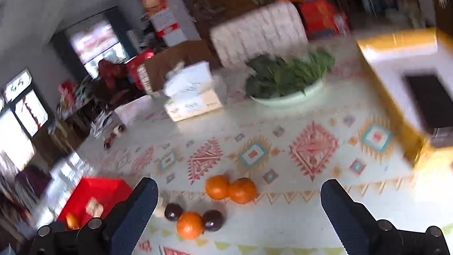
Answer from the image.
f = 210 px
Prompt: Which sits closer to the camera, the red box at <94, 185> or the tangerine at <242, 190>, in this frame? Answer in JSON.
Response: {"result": "tangerine"}

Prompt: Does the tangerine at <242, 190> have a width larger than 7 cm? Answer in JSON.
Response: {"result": false}

